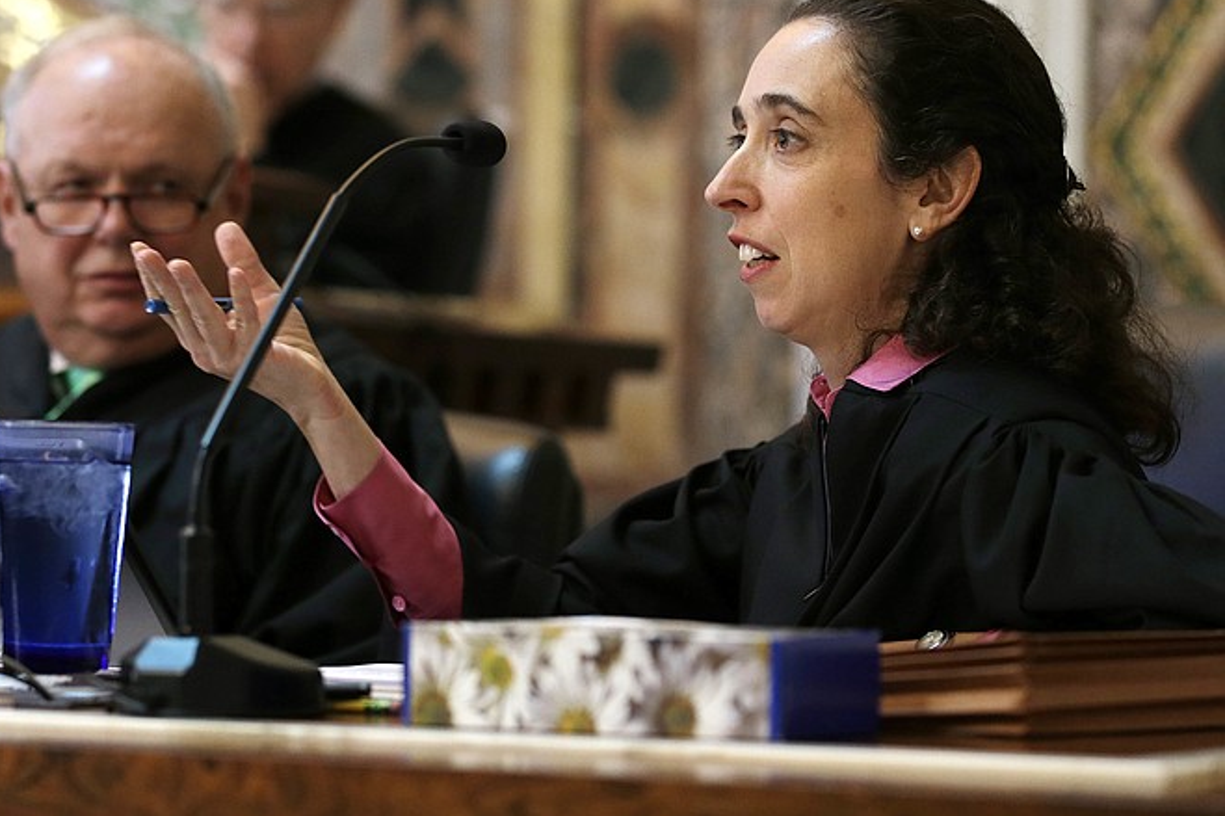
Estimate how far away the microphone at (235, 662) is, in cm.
448.3
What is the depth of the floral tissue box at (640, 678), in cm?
426.8
